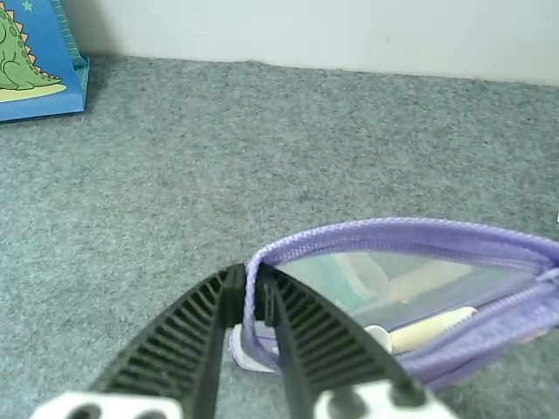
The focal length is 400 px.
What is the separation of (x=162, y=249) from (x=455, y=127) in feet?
1.096

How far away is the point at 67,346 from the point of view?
0.307 meters

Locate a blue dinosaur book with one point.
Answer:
[34, 53]

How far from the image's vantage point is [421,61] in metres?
0.499

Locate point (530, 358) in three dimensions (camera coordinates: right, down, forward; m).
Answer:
(0.194, 0.114, 0.298)

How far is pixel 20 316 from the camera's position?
12.43 inches

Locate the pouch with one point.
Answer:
(403,263)

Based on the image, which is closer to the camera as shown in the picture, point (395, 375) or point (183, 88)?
point (395, 375)

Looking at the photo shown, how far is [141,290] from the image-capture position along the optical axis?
0.332 m

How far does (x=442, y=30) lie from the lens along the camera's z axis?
0.461 meters

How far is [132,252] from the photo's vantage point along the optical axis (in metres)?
0.349

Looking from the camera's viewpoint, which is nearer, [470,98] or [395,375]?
[395,375]

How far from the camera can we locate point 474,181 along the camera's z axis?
40.0 centimetres

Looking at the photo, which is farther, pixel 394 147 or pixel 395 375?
pixel 394 147

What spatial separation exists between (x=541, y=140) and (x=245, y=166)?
32.2 cm

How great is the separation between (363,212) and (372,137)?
90 mm

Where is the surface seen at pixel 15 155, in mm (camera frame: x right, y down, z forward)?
(-256, -50, 398)

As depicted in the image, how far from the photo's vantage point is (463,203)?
0.394m

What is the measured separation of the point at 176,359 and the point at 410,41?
0.491m
